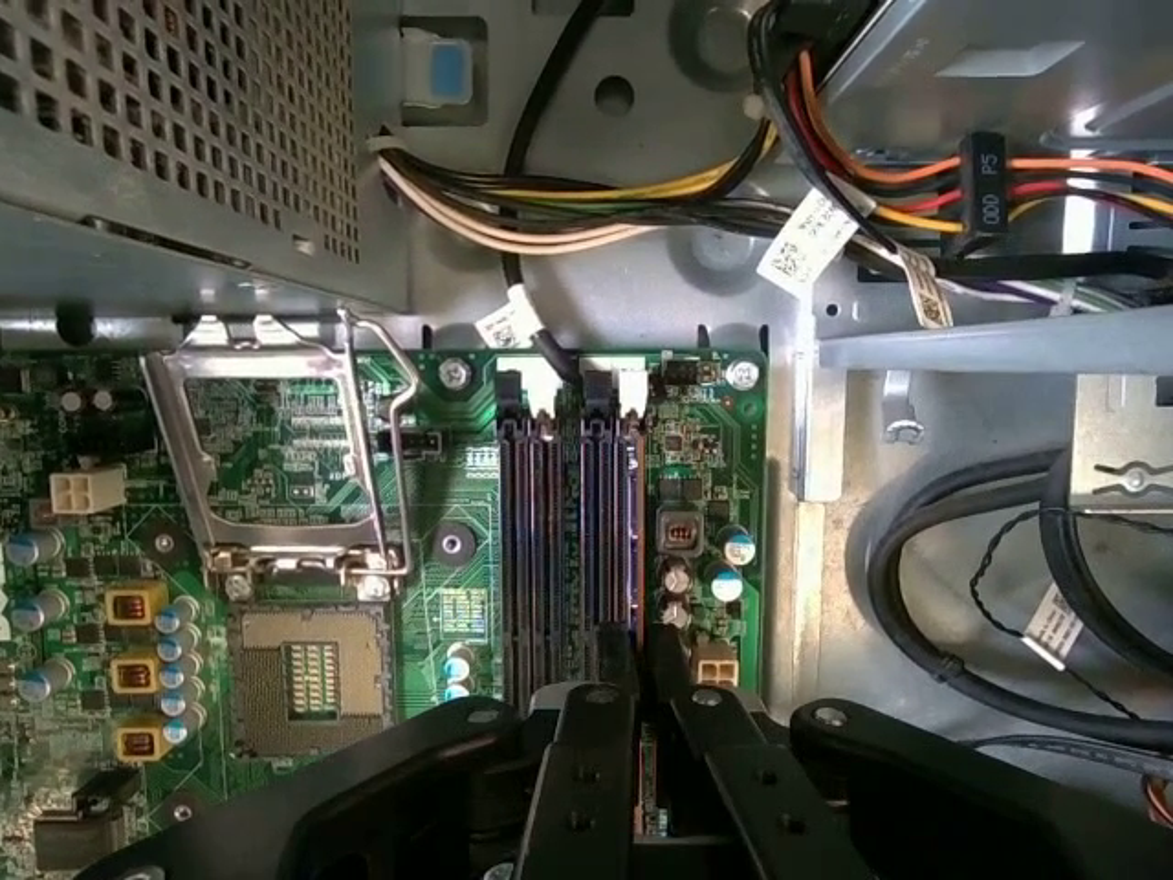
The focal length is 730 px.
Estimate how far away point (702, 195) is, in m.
0.175
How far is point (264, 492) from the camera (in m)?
0.184
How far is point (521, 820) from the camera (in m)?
0.109
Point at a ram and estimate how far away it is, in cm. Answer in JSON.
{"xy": [636, 552], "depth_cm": 17.4}
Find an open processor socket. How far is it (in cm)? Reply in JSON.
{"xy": [303, 681], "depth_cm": 19.0}
